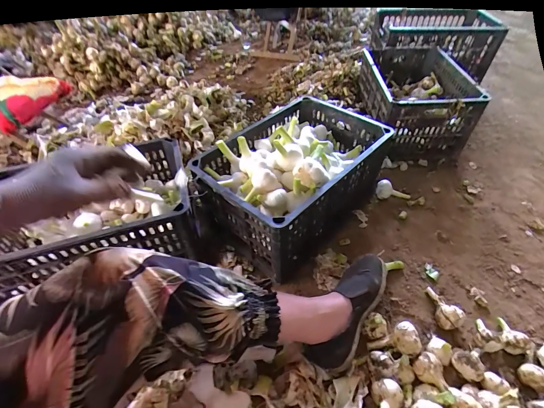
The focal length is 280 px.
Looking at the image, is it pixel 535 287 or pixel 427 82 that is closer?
pixel 535 287

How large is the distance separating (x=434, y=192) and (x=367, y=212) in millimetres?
234

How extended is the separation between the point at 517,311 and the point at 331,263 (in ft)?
1.35

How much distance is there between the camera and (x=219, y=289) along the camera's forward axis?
0.43 m

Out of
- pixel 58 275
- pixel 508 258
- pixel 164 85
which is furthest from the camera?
pixel 164 85

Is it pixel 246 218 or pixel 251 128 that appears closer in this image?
pixel 246 218

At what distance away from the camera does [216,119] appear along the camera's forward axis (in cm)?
103.9

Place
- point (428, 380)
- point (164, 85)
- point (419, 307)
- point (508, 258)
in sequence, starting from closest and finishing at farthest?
point (428, 380) < point (419, 307) < point (508, 258) < point (164, 85)

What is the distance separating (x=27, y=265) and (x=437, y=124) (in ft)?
3.58

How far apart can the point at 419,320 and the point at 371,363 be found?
156 mm

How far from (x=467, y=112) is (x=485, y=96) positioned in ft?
0.18

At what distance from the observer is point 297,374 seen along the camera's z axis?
0.51 metres

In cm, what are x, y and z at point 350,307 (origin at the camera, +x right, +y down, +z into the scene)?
(15.1, 19.9, 53.8)

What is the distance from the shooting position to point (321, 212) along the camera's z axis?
64.7 centimetres

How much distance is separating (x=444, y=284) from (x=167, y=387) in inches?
24.99

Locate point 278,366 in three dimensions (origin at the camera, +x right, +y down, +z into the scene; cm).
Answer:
(1.2, 32.2, 55.5)

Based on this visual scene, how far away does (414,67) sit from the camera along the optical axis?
111.0 centimetres

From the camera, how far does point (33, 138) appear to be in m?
0.93

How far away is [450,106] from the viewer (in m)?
0.79

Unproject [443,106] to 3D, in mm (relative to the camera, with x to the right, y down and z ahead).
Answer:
(511, -290, 838)

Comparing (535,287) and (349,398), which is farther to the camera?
(535,287)

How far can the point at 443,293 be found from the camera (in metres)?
0.65

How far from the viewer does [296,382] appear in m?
0.50
